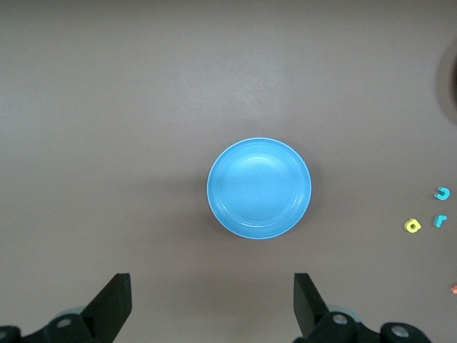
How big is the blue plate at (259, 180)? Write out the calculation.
Real size ≈ 19.6 cm
Opposite edges: (207, 188), (310, 188)
Size in pixels = 310 - 207 = 103 px
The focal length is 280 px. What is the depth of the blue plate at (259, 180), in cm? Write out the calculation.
Distance from the camera = focal length * real size / size in pixels = 280 * 19.6 / 103 = 53.3 cm
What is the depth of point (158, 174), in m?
0.55
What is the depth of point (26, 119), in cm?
53.6
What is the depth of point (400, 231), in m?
0.56
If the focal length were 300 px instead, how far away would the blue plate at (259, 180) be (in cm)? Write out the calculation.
Distance from the camera = focal length * real size / size in pixels = 300 * 19.6 / 103 = 57.1 cm
